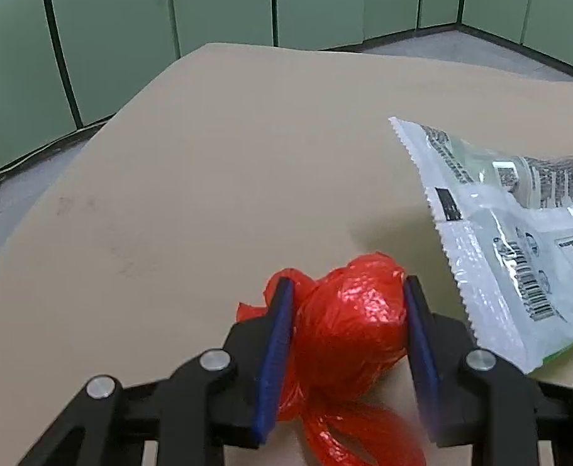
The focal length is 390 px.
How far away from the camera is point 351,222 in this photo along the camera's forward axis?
0.199m

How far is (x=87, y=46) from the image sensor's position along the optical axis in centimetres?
112.0

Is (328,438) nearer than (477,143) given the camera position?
Yes

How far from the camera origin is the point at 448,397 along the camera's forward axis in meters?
0.065

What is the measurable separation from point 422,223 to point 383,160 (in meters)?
0.060

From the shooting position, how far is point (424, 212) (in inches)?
7.86

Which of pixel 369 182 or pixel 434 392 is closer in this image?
pixel 434 392

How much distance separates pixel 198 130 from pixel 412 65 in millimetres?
226

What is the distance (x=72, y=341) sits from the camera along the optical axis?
160mm

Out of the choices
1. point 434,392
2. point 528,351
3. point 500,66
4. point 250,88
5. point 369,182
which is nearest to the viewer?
point 434,392

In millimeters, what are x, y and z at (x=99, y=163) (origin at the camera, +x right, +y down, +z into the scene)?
(-142, -48, 263)

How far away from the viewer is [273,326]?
91 millimetres

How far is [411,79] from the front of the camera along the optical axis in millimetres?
324

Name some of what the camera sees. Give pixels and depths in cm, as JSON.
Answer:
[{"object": "tan bench", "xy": [221, 173], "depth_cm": 23.8}]

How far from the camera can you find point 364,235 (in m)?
0.192

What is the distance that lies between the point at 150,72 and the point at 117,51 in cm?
16.3

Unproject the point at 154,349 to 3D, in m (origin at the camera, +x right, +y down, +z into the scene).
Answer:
(-0.058, 0.051, 0.156)

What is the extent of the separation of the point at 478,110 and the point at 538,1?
83.30 inches
